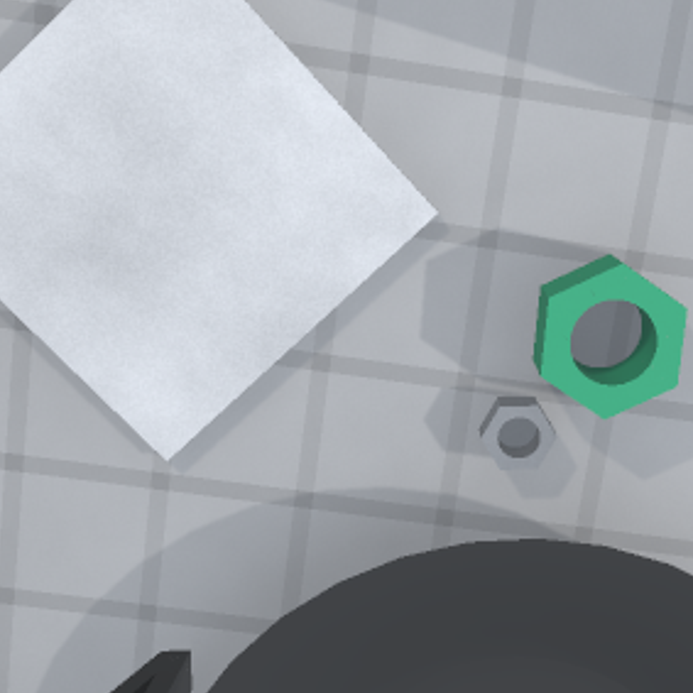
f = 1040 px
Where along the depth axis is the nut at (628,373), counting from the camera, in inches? 9.5 inches
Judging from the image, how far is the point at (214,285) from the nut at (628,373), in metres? 0.100 metres
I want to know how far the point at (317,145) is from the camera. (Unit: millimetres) 242 millimetres
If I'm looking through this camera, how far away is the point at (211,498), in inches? 10.5 inches
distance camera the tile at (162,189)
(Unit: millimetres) 247 millimetres
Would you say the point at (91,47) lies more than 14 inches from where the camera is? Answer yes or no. no
